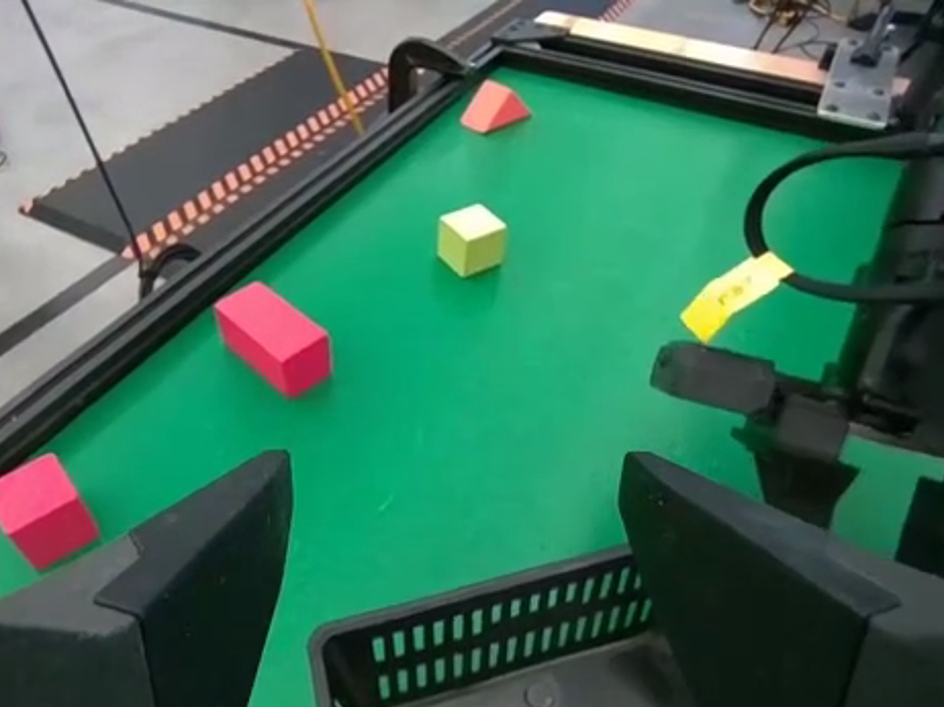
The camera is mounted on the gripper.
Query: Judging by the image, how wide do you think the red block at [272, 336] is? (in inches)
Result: about 1.5 in
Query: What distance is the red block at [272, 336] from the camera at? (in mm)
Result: about 342 mm
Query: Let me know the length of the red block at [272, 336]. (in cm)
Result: about 7.0 cm
